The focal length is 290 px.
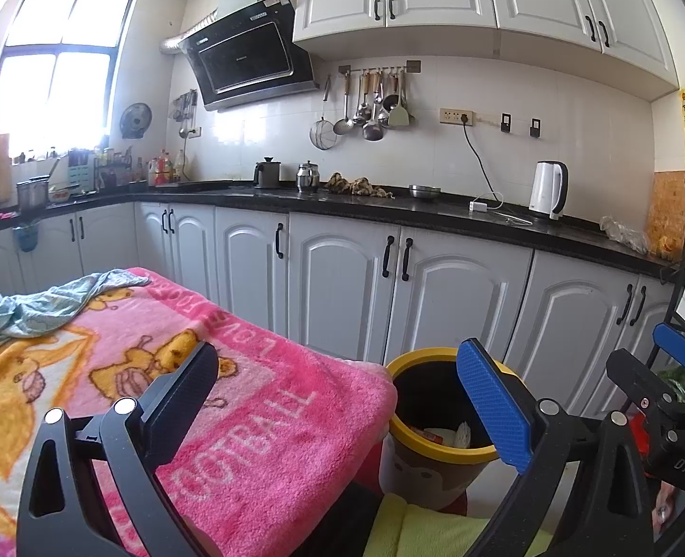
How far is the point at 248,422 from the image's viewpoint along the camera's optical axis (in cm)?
29.6

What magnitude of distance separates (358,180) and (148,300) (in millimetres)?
989

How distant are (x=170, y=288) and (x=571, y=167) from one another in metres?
1.562

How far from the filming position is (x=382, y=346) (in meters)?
0.976

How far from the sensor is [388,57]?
115.1 centimetres

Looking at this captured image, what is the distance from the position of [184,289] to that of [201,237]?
73.2 centimetres

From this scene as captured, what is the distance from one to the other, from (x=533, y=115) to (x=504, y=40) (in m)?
0.370

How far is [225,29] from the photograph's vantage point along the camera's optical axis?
1.100m

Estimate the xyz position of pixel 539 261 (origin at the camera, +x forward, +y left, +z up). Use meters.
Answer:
(0.676, -0.545, 0.041)

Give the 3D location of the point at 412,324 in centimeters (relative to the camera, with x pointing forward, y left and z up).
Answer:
(90.4, -22.2, -14.6)

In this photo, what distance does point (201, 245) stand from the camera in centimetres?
125.3

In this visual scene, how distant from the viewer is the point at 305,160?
1.513 metres

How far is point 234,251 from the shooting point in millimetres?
1157

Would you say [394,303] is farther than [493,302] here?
Yes

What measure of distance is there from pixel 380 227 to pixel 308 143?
901 millimetres

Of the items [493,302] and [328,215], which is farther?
[328,215]

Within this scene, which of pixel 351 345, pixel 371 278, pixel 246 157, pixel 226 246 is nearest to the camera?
pixel 371 278

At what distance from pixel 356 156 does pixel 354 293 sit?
787mm

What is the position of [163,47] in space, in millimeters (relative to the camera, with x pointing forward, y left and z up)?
(1550, 1514, 1950)

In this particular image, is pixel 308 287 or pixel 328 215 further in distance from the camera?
pixel 308 287

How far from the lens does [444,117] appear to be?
3.775 feet

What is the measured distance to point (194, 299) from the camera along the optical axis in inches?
21.89

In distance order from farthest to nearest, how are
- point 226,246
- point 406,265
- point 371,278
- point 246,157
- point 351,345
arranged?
point 246,157
point 226,246
point 351,345
point 371,278
point 406,265
